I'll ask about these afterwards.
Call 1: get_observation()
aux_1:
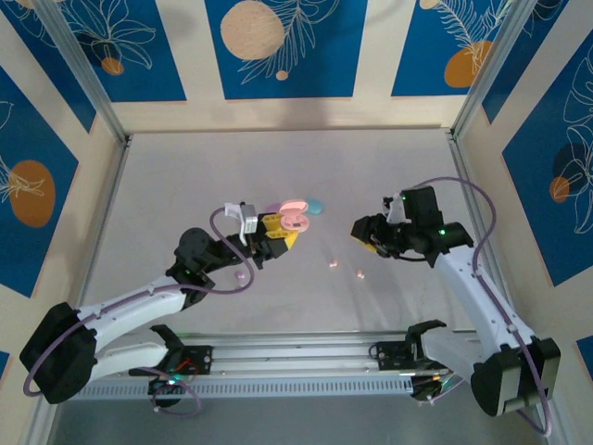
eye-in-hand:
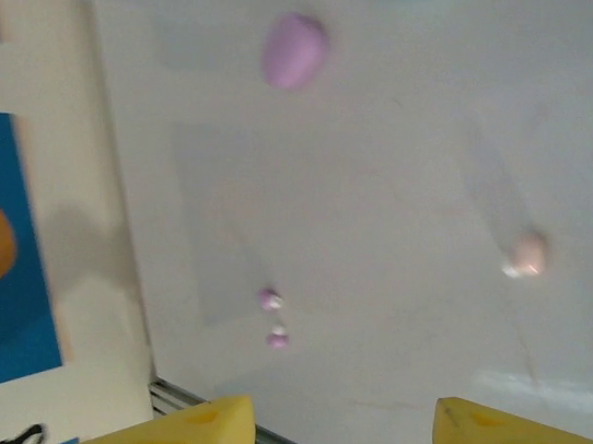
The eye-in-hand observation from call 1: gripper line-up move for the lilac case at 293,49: left 3.7 centimetres, up 7.2 centimetres
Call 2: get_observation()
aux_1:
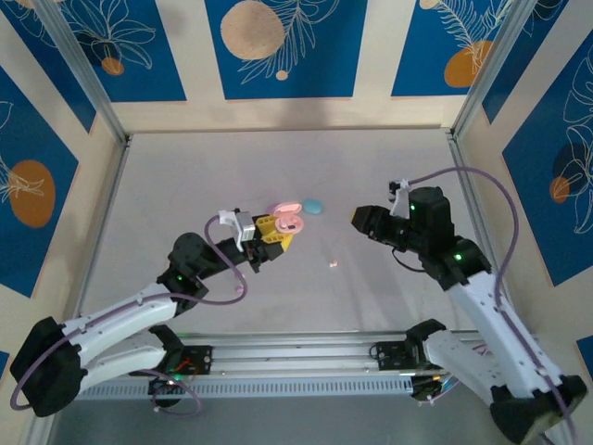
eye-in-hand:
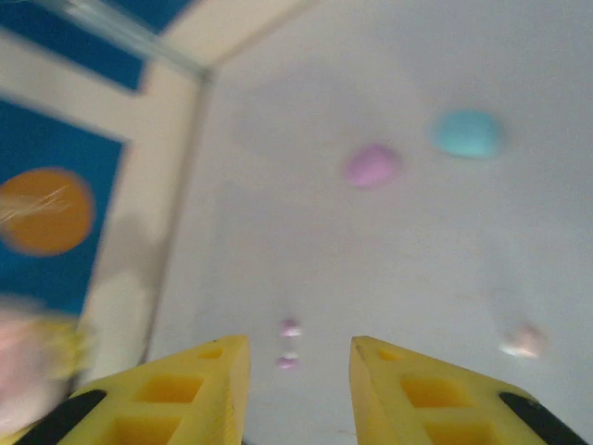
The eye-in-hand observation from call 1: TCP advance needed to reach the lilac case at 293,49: 28.2 centimetres
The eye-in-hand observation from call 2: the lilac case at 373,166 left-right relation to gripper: right
